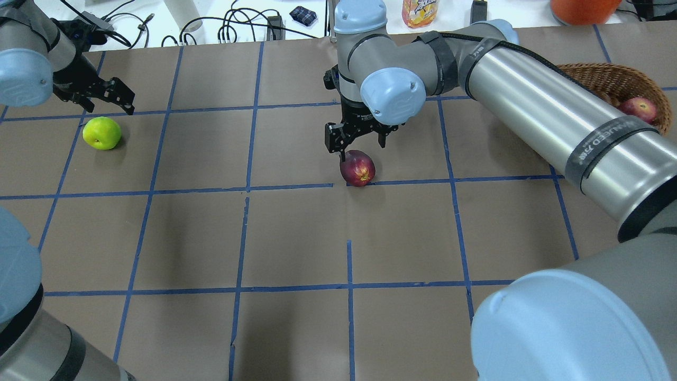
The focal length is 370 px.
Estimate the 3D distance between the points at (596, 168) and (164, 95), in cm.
103.5
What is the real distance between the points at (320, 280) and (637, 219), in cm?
60.4
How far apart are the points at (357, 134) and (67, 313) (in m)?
0.728
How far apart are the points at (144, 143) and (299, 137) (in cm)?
40.8
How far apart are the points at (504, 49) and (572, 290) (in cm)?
33.3
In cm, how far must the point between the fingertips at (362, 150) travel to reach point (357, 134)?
8.0
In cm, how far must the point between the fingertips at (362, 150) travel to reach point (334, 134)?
11.2
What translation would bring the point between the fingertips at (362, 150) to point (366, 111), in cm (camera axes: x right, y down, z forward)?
-0.1, -5.3, -14.5
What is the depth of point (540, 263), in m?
0.783
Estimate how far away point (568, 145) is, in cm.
34.5
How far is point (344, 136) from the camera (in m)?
0.727
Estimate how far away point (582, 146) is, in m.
0.332
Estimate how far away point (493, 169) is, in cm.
87.4
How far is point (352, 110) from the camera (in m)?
0.644
